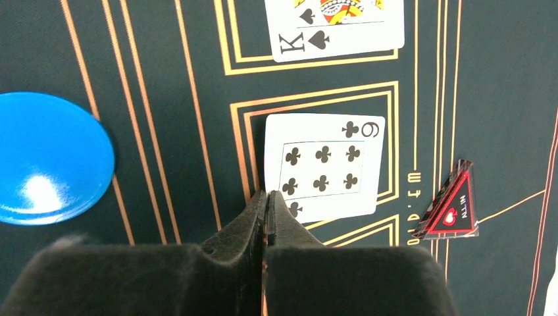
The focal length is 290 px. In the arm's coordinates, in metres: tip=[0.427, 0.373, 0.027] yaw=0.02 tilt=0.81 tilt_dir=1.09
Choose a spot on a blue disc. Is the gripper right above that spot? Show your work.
Blue disc: at (56, 151)
Spot straight below the gripper: (266, 193)
Gap right in the picture ≈ -0.087 m
Gap up in the picture ≈ 0.031 m
Picture right, in the arm's axes = (cos(yaw), sin(yaw)) = (cos(0.02), sin(0.02)) = (1.000, 0.020)
Picture up, in the arm's axes = (-sin(yaw), cos(yaw)) = (-0.020, 1.000)
Move = gap right · picture right + gap up · picture up = -0.087 · (1.000, 0.020) + 0.031 · (-0.020, 1.000) = (-0.088, 0.029) m
Target = tip + move = (0.427, 0.373) + (-0.088, 0.029) = (0.339, 0.402) m
Distance to move = √((-0.088)² + 0.029²) = 0.093 m
Lined up (within 0.02 m)? 0.093 ≥ 0.02, so no
